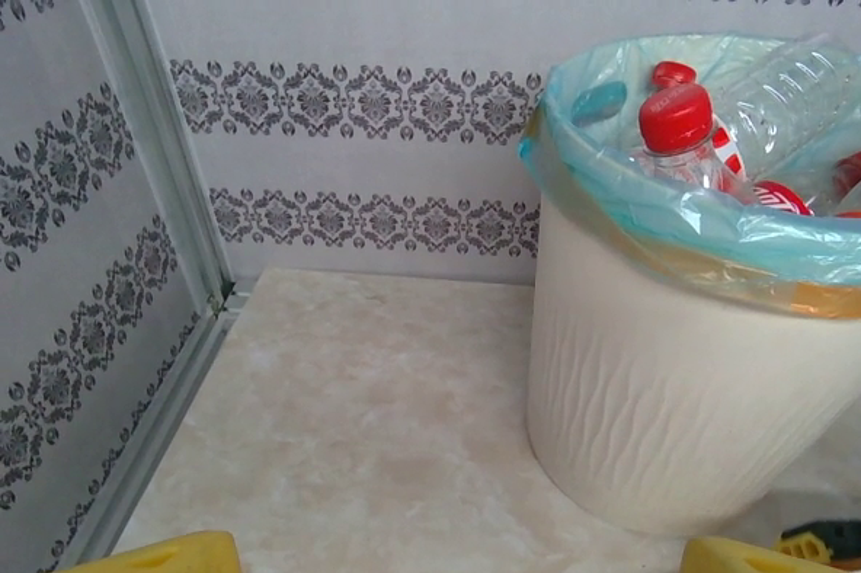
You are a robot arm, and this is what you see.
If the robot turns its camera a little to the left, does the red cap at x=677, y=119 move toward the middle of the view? No
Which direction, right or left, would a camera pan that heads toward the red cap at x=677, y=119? Right
